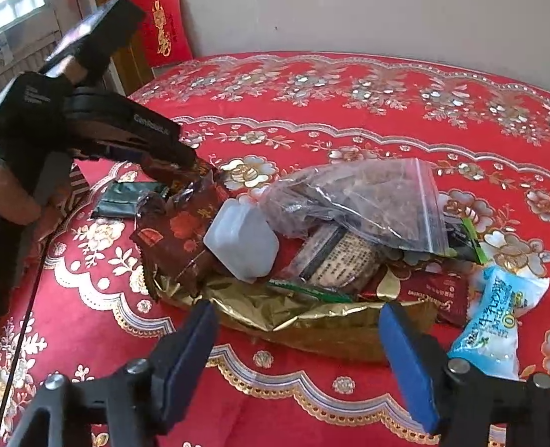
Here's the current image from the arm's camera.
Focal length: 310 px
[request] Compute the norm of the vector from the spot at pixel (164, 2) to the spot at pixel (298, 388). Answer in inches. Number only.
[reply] 32.0
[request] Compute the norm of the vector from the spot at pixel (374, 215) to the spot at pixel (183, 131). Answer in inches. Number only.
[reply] 11.6
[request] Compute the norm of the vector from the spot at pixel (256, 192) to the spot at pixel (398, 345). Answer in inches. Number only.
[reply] 8.0
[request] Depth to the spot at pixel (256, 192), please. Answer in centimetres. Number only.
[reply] 27.2
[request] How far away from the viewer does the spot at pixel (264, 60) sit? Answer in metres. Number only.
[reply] 0.551
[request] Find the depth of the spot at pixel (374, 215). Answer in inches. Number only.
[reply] 7.0
